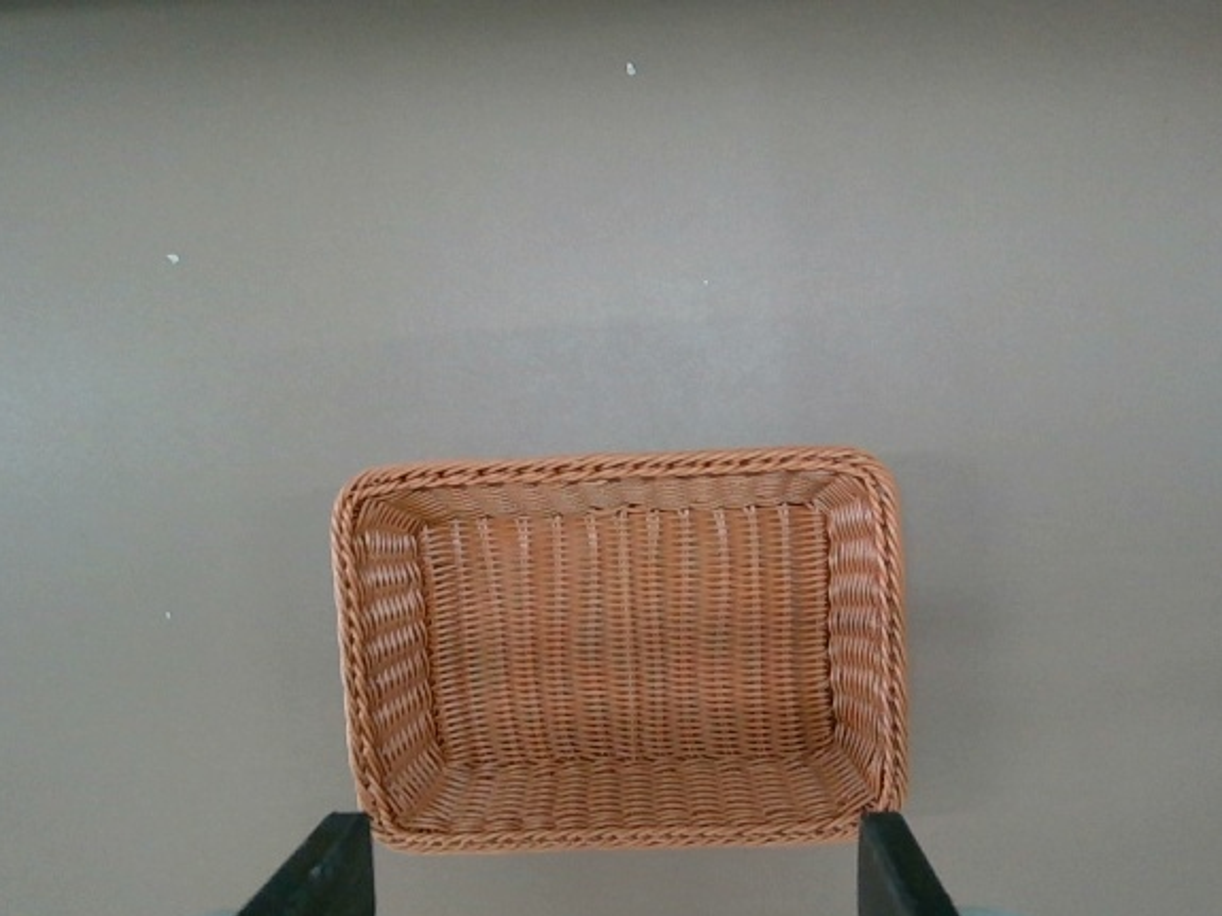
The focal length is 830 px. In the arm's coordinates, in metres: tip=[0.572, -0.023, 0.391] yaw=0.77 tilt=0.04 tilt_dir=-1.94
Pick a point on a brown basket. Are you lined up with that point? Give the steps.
Brown basket: pixel (604, 649)
Where the gripper would land: (675, 552)
Error right in the image ≈ -0.048 m
Error up in the image ≈ -0.066 m
Image right, in the arm's axes = (cos(yaw), sin(yaw)) = (cos(0.77), sin(0.77)) = (0.718, 0.696)
Image up, in the arm's axes = (-sin(yaw), cos(yaw)) = (-0.696, 0.718)
Move = error right · image right + error up · image up = -0.048 · (0.718, 0.696) + (-0.066) · (-0.696, 0.718) = (0.011, -0.081) m
Target = tip + move = (0.572, -0.023) + (0.011, -0.081) = (0.583, -0.104) m
Length of the move = √(0.011² + (-0.081)²) = 0.082 m
Lined up (within 0.02 m)? 0.082 ≥ 0.02, so no
